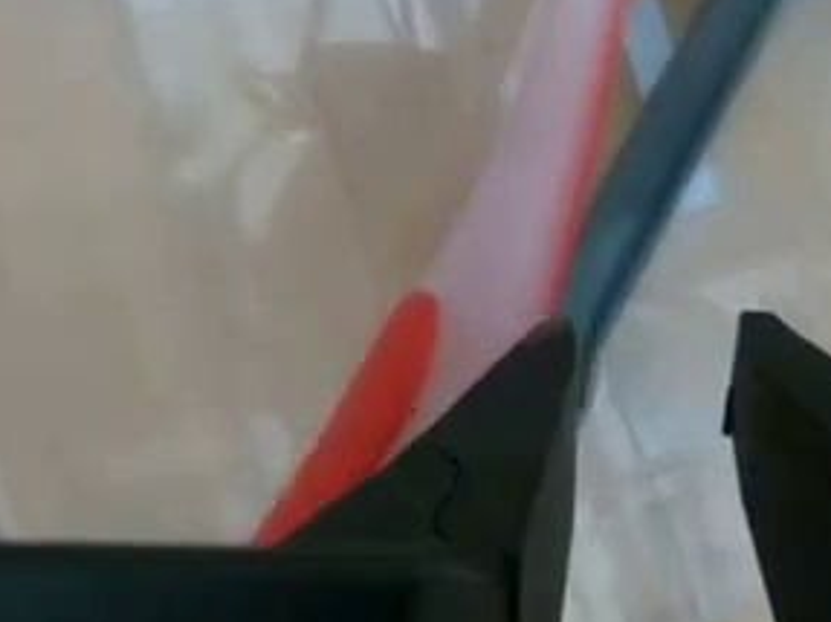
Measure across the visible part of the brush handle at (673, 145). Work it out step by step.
Real size ≈ 1.3 cm
Edge pixels: (635, 124), (698, 159)
Size in the image = √((698 − 635)² + (159 − 124)²) = 72 px
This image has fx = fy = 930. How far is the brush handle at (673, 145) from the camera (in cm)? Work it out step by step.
Depth = focal length × real size ÷ size in the image = 930 × 1.3 ÷ 72 = 16.8 cm
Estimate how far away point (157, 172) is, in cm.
17.4
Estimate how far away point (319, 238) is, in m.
0.18
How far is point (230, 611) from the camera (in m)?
0.03
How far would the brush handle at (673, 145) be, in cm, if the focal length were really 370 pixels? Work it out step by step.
Depth = focal length × real size ÷ size in the image = 370 × 1.3 ÷ 72 = 6.7 cm
